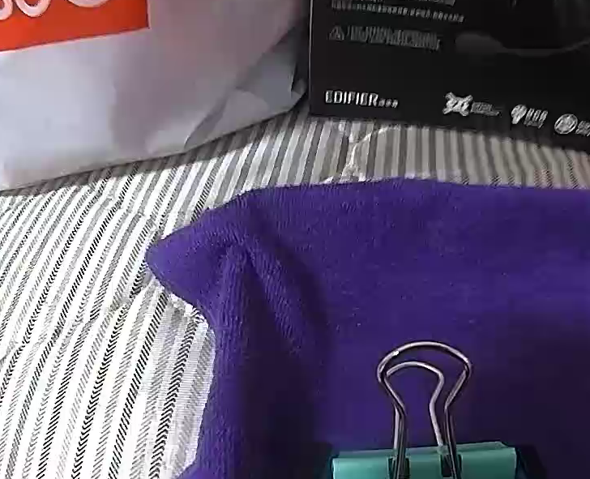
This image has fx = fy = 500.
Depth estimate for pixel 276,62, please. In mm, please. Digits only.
254
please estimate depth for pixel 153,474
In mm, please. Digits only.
151
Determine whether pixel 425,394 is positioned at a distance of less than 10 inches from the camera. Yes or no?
yes
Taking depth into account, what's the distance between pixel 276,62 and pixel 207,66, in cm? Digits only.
4.5
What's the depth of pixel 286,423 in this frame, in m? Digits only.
0.141
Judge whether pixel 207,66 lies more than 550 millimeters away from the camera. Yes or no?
no
